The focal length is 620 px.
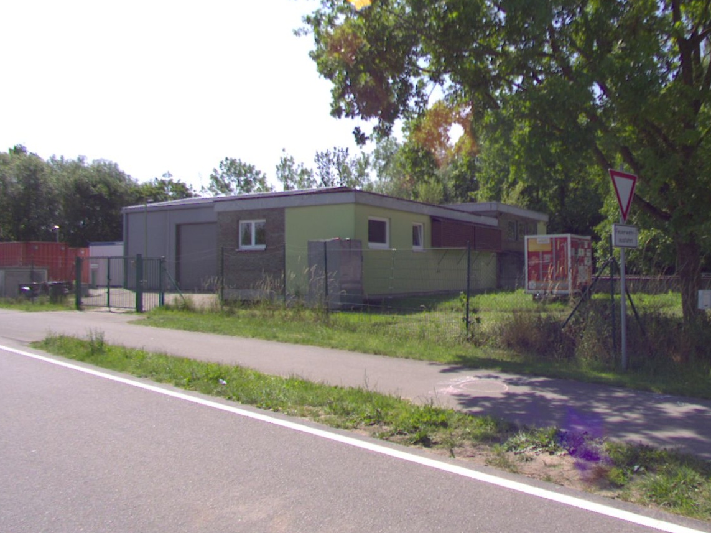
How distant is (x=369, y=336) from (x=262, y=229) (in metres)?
14.5

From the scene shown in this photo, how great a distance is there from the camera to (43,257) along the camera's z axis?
38221mm

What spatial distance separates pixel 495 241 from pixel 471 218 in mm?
2148

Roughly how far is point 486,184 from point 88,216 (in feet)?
159

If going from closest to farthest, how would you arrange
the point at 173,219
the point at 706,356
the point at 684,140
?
the point at 706,356 < the point at 684,140 < the point at 173,219

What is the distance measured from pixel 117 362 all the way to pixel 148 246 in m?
26.4

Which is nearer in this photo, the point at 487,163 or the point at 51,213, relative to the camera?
the point at 487,163

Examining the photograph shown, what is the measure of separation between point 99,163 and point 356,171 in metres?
34.4

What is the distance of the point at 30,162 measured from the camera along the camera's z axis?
83.2 m

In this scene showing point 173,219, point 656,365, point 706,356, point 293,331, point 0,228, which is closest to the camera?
point 656,365

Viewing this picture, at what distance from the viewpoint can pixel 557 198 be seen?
47.2 meters

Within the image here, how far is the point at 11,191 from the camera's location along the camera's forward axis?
3165 inches

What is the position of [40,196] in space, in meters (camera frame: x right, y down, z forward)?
(-38.16, -8.38, 82.15)

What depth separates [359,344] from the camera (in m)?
11.8

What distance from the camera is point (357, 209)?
2133 cm

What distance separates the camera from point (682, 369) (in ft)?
27.7

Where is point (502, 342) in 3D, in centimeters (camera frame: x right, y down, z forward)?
(261, 130, 1073)

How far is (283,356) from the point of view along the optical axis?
1056 cm

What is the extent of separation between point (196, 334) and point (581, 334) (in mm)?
8771

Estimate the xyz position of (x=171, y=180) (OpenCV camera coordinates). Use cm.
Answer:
(-2319, -1074, 8331)

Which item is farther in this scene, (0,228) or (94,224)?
(0,228)

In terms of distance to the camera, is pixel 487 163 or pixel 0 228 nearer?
pixel 487 163

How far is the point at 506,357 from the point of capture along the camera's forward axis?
10109 millimetres
